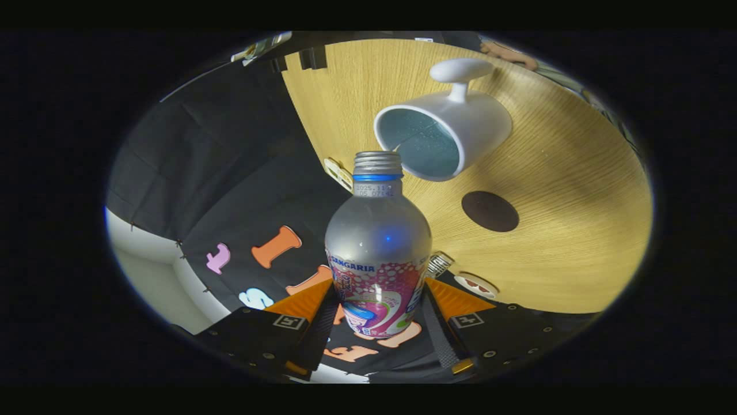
What's the distance to the spot at pixel 246,219 from the camera position? Round it. Say it as you would aloud. twenty-three inches
From where this photo was taken, how far away is the bottle at 378,253? Round it. Say it as you would aloud. four inches
Give the range difference of the spot at pixel 289,290 relative to the spot at pixel 376,226. Round it. Say it as you would aloud. nineteen inches
Which lies at the greater depth: the spot at pixel 374,344 or the spot at pixel 448,314? the spot at pixel 374,344
I want to know how far the spot at pixel 469,118 is from the camera. Round it. Say it as you would aloud. three inches
